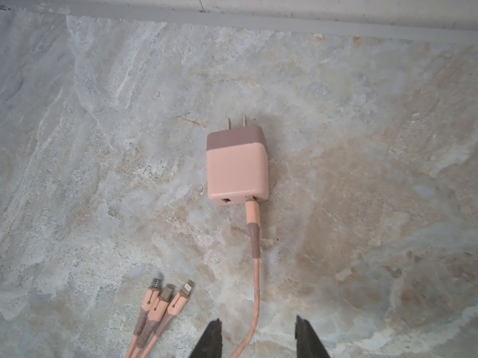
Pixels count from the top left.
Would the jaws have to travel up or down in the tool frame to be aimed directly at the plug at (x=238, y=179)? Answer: Up.
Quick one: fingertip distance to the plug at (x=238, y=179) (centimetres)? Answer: 8.6 cm.
